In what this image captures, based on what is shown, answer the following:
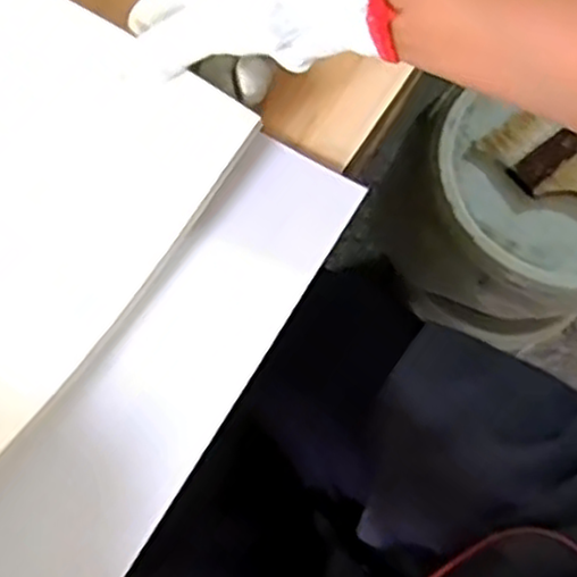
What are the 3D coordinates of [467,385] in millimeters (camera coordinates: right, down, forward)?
(111, 58, 530)

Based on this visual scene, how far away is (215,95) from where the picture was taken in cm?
40.2

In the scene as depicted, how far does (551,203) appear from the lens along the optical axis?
2.597ft

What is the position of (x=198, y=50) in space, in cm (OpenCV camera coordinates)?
(-4.5, -11.8, 39.3)

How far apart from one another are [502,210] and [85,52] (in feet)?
1.648

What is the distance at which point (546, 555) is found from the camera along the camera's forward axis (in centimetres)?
48.0

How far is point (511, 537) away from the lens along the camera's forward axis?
1.583 ft

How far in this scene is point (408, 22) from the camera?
352mm

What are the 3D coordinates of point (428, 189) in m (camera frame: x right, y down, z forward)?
(0.140, -0.101, 0.816)

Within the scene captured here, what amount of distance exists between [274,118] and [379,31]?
99 millimetres

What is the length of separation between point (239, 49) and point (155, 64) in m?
0.047

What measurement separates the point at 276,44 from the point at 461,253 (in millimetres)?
472

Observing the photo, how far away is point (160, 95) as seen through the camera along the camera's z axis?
40.4 centimetres

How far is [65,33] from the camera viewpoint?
41.7 centimetres

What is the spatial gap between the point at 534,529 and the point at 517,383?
92 mm

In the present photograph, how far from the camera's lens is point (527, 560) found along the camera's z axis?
482 mm

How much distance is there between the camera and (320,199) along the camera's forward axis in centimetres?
42.4
